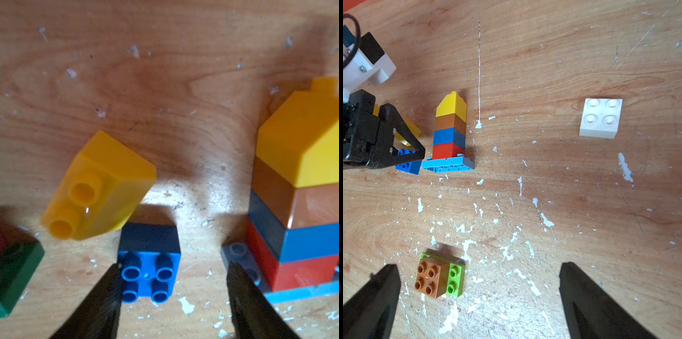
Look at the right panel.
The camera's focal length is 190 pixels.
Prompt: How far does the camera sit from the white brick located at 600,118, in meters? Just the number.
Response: 0.206

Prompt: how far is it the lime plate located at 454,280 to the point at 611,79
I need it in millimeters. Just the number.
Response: 278

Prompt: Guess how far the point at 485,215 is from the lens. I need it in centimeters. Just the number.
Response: 23.7

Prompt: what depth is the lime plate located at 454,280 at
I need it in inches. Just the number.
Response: 8.6

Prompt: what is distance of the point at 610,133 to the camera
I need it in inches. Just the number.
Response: 8.2

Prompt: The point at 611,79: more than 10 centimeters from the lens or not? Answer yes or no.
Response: Yes.

